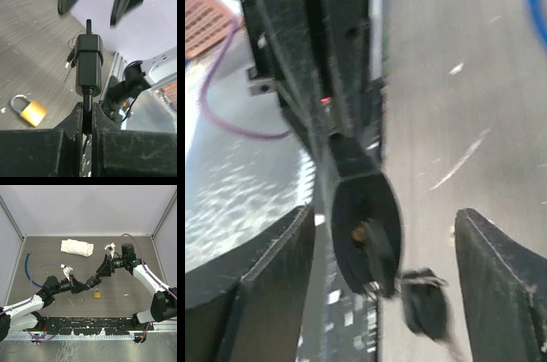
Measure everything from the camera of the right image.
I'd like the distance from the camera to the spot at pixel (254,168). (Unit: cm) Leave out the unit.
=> 66.8
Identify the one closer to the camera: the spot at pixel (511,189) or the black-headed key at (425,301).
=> black-headed key at (425,301)
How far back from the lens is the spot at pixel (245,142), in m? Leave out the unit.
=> 0.716
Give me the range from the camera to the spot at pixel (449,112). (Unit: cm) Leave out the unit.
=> 46.3
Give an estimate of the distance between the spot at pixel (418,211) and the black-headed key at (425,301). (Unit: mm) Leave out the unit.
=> 267
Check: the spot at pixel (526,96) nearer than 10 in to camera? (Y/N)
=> N
